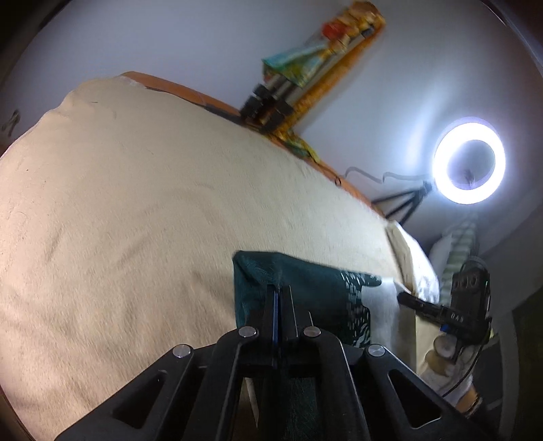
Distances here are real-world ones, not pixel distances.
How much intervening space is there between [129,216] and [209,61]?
33.2cm

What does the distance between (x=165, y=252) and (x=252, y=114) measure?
302 millimetres

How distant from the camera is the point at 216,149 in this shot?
0.739 ft

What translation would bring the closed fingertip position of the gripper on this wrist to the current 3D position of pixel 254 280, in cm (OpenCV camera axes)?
(-1.3, -0.2, 0.7)

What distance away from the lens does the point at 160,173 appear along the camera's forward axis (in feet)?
0.516

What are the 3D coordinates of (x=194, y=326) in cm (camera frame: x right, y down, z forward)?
(-4.9, 5.9, 11.3)

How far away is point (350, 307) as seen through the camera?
0.531 ft

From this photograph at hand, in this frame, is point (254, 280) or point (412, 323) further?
point (412, 323)

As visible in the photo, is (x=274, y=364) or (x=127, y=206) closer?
(x=274, y=364)

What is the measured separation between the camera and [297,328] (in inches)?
3.08

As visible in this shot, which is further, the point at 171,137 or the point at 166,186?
the point at 171,137

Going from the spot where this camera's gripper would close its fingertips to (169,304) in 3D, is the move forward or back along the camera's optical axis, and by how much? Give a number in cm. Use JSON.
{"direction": "back", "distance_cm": 2.0}

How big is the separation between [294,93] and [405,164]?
373 mm

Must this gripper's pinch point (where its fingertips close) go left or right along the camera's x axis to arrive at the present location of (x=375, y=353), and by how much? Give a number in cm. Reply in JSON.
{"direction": "right", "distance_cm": 3.6}

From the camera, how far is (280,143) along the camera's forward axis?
0.364 m

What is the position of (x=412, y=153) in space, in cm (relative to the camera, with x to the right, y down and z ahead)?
(37.4, -21.2, 43.6)

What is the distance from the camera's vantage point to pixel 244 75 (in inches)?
11.69

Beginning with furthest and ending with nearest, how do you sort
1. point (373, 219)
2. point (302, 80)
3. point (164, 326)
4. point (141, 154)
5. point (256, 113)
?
point (373, 219) → point (256, 113) → point (302, 80) → point (141, 154) → point (164, 326)

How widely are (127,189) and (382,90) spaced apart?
0.478 m

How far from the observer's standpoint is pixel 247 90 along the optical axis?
32.3cm

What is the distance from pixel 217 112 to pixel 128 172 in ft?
0.676

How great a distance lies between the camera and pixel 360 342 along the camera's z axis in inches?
6.23

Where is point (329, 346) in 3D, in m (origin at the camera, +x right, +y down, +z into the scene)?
(0.020, 0.041, 0.065)

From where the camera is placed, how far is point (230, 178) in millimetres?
212

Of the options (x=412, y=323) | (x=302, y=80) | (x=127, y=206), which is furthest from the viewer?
(x=302, y=80)

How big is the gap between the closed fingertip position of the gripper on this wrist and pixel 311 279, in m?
0.039

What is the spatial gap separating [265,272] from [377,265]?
0.900 ft
